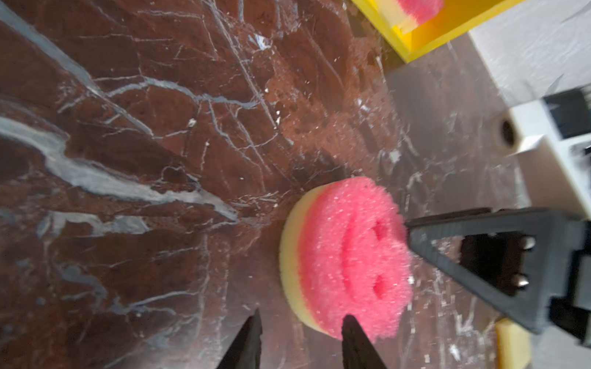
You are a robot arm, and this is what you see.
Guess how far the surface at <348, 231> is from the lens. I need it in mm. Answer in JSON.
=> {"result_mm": 152}
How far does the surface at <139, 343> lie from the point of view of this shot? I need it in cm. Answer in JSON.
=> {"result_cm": 11.2}
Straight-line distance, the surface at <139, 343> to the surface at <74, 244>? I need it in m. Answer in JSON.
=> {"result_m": 0.050}
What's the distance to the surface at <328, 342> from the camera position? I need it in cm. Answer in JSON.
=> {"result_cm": 17.8}
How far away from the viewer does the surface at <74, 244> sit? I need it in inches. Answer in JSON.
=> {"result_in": 4.1}
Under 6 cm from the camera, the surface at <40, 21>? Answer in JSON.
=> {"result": false}
